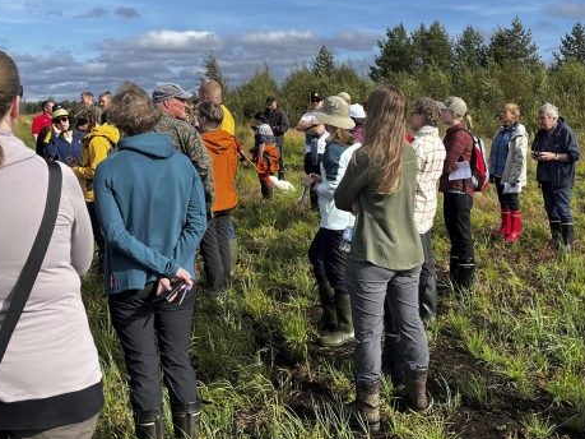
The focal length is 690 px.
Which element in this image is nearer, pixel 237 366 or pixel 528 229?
pixel 237 366

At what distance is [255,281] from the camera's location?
678 centimetres

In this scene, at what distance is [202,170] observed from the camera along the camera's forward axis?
5.29 metres

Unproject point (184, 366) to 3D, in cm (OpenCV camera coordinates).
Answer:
(-54, 73, 352)

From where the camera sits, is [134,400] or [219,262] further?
[219,262]

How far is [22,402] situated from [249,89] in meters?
28.1

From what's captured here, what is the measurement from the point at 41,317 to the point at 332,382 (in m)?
2.75

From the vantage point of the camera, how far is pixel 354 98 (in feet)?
91.6

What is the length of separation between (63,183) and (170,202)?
1.25 meters

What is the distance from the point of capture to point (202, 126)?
6.58 metres

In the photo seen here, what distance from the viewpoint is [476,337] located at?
490cm

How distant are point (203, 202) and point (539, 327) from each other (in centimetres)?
274

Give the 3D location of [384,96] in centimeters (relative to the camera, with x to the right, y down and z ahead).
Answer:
(49, -65, 360)

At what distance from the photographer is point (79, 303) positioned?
2285 millimetres

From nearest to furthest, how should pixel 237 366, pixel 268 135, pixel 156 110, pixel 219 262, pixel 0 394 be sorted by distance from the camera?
pixel 0 394, pixel 156 110, pixel 237 366, pixel 219 262, pixel 268 135

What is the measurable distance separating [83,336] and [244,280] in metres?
4.64

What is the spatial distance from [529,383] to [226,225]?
3.12 m

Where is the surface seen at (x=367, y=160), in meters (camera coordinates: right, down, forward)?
(0.39, -0.31, 3.55)

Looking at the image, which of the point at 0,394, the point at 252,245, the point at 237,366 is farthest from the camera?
the point at 252,245

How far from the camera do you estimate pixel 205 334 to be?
5.34 meters

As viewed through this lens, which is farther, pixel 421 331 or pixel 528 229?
pixel 528 229

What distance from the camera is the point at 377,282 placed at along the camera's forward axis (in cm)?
369

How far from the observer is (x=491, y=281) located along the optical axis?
652 cm
